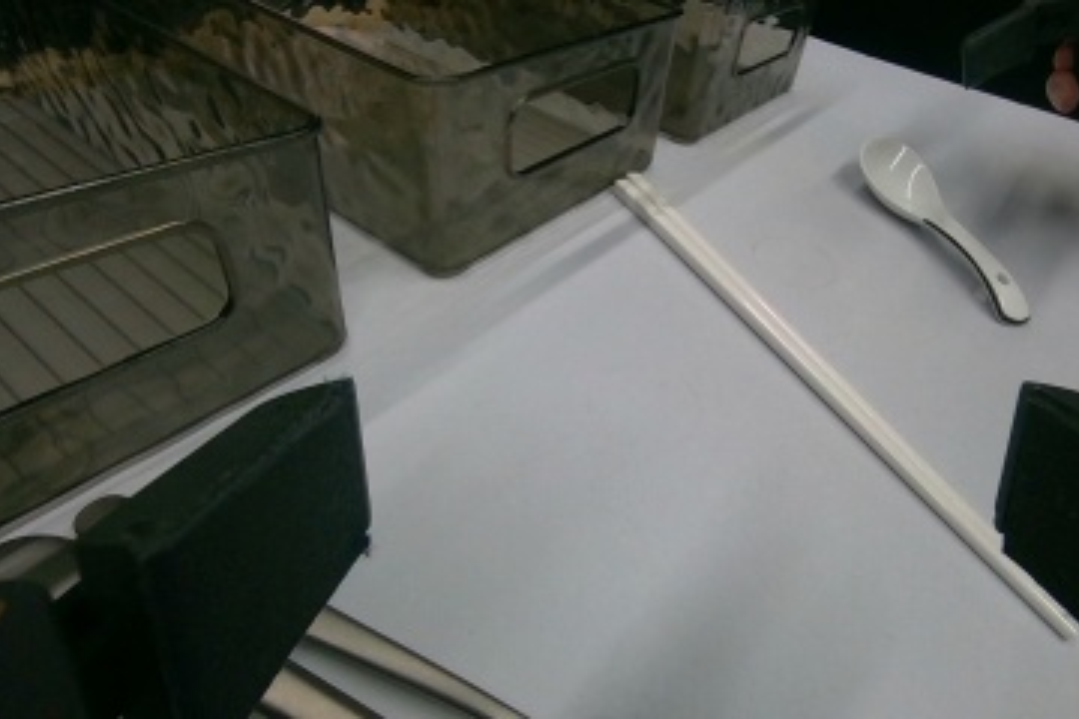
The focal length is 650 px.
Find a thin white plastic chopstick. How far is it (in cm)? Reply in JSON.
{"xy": [642, 202], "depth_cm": 31.0}
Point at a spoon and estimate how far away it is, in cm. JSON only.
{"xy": [900, 175], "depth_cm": 35.1}
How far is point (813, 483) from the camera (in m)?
0.21
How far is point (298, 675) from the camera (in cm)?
14.2
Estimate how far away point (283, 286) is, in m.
0.19
